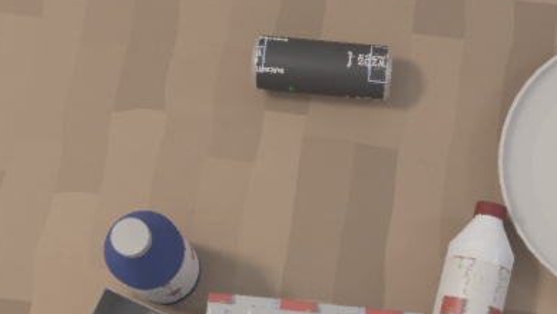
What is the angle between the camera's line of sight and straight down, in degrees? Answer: 16
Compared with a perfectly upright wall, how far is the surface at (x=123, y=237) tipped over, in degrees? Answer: 90
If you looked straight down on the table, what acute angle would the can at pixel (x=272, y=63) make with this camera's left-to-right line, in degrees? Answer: 6
